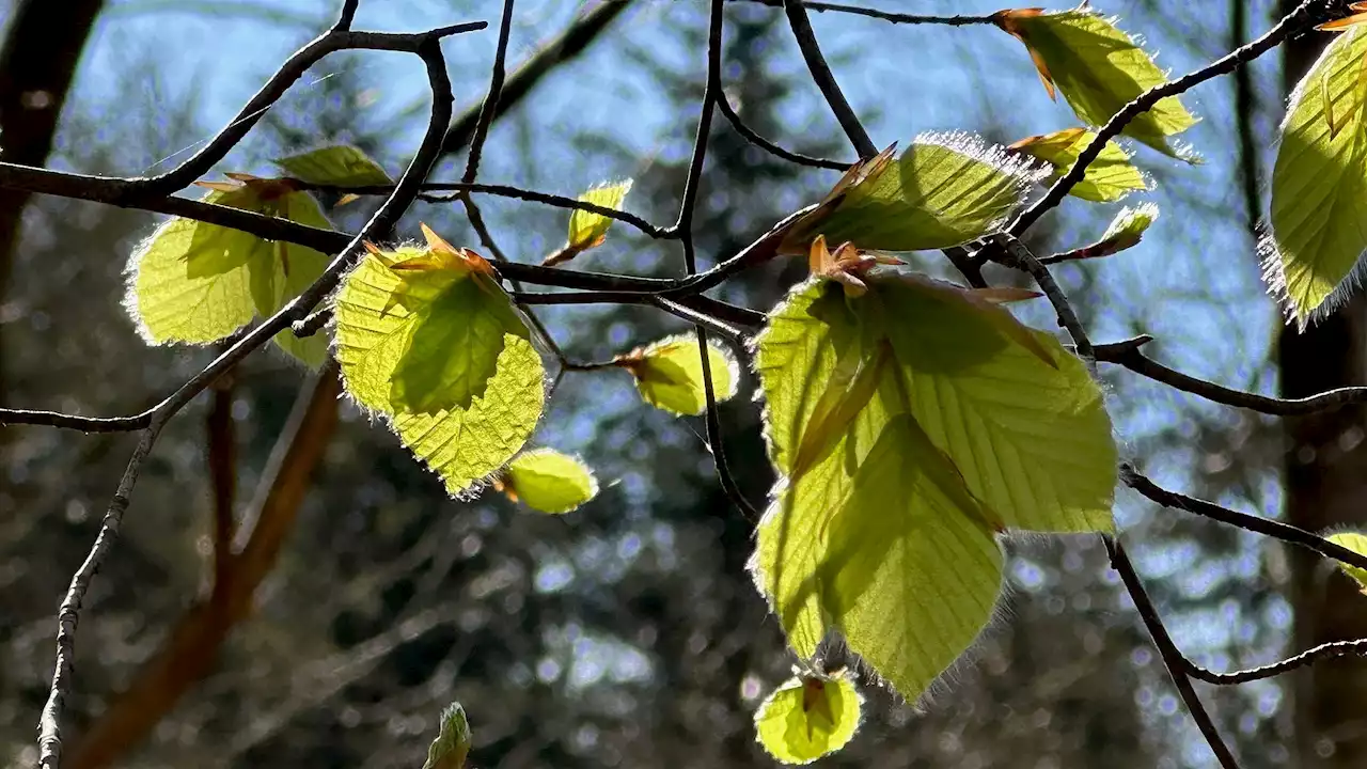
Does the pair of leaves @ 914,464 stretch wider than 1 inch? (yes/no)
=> Yes.
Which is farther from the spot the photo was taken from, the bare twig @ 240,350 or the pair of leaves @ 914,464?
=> bare twig
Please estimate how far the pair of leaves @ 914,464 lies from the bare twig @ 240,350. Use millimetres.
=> 109
